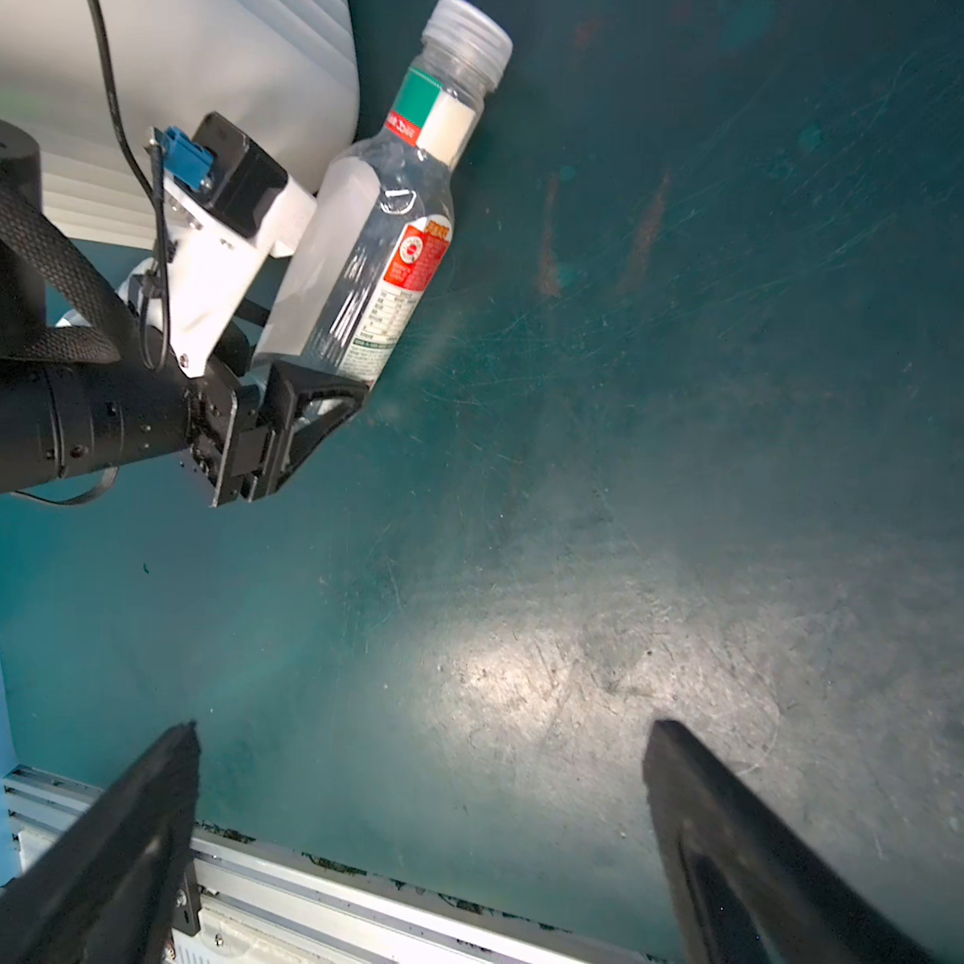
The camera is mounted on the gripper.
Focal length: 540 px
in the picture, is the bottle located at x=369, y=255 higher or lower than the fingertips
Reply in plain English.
In the picture, the bottle located at x=369, y=255 appears higher than the fingertips.
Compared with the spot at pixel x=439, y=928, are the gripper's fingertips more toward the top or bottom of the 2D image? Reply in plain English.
The gripper's fingertips are nearer the top of the 2D image than the spot at pixel x=439, y=928.
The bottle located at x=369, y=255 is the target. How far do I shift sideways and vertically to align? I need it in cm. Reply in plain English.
Correction is 1.7 centimetres to the left and 4.9 centimetres up.
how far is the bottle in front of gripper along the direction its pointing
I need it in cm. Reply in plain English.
19.1 centimetres in the pointing direction.
